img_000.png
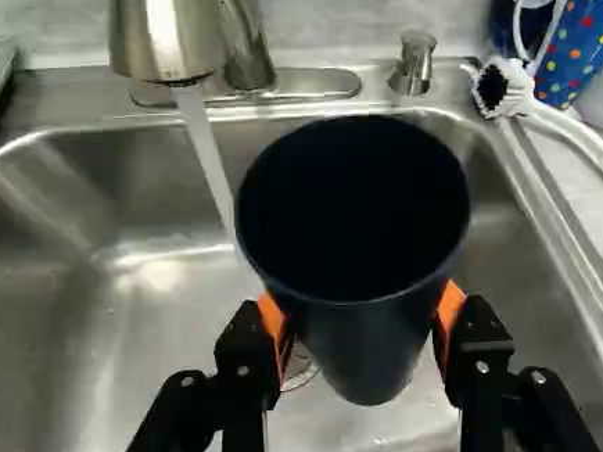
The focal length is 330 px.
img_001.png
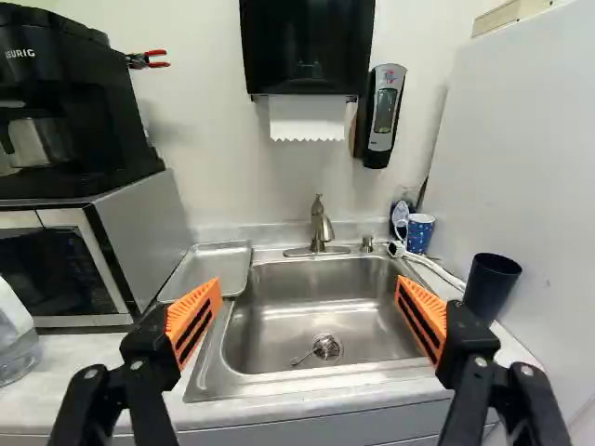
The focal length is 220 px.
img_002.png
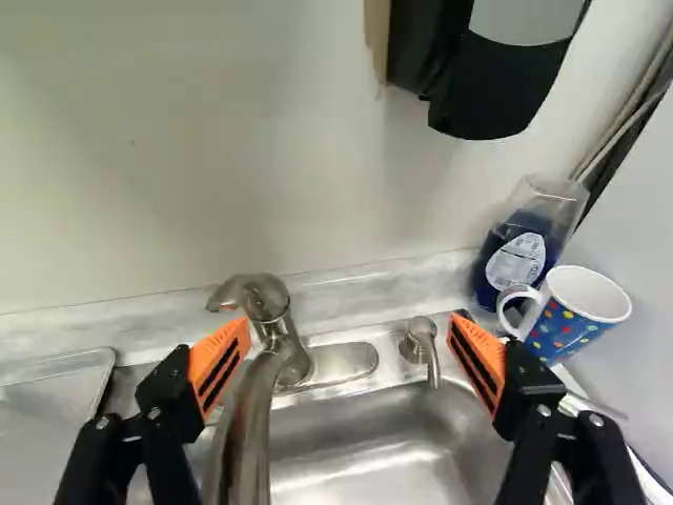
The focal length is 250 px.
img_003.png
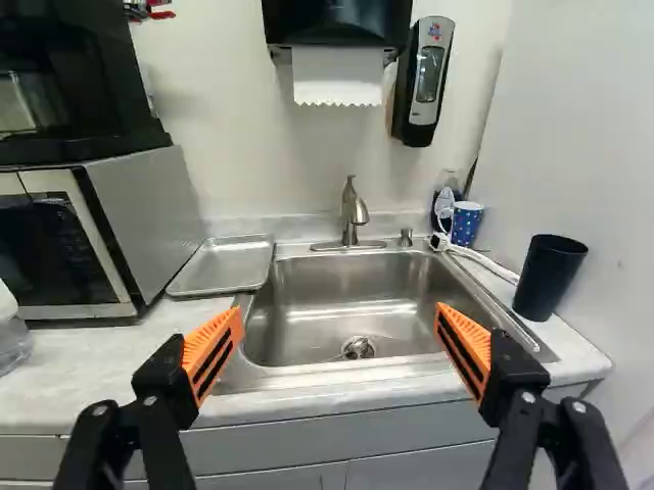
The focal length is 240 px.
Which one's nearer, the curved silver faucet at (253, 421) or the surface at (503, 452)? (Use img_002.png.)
I'd say the curved silver faucet at (253, 421).

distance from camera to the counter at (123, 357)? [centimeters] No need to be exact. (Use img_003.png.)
It's roughly 44 centimetres from the lens.

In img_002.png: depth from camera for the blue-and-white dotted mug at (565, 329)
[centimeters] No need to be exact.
About 30 centimetres from the camera.

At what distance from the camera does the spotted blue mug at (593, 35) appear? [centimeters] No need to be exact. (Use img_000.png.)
I'd estimate 28 centimetres.

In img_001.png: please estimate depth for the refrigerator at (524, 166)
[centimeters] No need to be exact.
47 centimetres.

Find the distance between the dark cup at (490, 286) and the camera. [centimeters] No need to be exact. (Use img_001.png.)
Looks like 48 centimetres.

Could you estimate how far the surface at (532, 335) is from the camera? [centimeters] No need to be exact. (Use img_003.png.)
Close to 48 centimetres.

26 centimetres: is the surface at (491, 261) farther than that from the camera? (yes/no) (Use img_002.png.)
yes

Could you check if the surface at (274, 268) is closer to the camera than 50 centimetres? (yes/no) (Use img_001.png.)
no

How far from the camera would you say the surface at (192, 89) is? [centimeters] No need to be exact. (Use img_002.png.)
It's roughly 21 centimetres from the lens.

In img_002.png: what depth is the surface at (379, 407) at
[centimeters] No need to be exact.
It's 38 centimetres away.

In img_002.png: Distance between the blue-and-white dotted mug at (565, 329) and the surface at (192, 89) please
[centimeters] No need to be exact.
About 47 centimetres apart.

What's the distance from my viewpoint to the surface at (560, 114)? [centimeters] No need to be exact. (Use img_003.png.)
I'd estimate 50 centimetres.

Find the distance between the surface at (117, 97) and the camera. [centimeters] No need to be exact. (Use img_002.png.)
The depth is 21 centimetres.

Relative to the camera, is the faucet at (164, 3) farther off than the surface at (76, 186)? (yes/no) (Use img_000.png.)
no

